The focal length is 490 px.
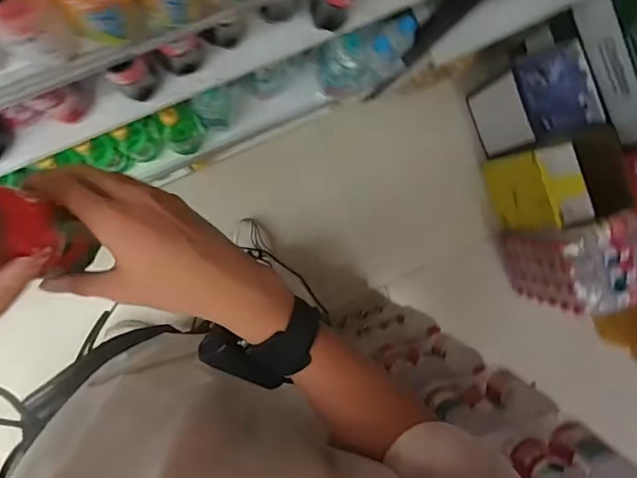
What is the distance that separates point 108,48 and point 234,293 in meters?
0.29

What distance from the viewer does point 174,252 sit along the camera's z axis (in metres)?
0.34

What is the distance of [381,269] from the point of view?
1746mm

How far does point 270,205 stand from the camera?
1713 millimetres

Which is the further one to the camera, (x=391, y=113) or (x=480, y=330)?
(x=480, y=330)

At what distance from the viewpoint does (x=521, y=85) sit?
1.34 m

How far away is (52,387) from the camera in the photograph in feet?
1.76

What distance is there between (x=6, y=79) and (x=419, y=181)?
1.30 metres

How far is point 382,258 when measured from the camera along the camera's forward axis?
5.676ft

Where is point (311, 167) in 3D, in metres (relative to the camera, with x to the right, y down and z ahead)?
(-0.024, -0.239, 1.657)

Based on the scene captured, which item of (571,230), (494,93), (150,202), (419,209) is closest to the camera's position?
(150,202)

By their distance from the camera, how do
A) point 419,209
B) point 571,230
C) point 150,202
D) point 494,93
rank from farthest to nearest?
point 419,209 > point 494,93 > point 571,230 > point 150,202

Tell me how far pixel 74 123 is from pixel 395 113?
1.02 metres

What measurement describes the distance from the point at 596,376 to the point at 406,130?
1078 millimetres

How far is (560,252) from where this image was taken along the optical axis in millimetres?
1327

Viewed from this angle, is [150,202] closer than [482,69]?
Yes

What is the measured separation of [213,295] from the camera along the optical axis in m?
0.34

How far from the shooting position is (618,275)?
4.212 feet

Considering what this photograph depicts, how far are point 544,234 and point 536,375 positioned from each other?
59.9 centimetres

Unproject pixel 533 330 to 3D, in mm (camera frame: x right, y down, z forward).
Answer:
(754, 319, 1727)

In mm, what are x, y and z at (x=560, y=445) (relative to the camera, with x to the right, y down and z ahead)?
(311, 265, 633)

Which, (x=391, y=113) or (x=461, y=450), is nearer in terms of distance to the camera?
(x=461, y=450)

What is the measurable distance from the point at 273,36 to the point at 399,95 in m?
0.79
